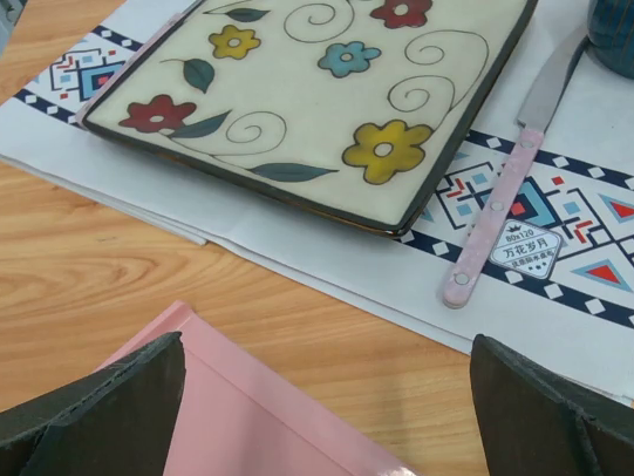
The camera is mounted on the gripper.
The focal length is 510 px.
### If the picture stays fixed, which way must the frame move to put the pink-handled knife at (498, 217) in the centre, left or right?
Right

### Scanning the gripper right-to-left across the camera view, does it line up with the pink-handled knife at (498, 217) before or after crossing where it is now?
Before

### Picture a shutter sliding up over the image from the bottom. Which gets covered first: the pink-handled knife at (498, 217) or the pink dustpan at (281, 469)?
The pink dustpan

### Dragging the placemat at (586, 293) to the left in the image: away from the centre or toward the centre?
Toward the centre

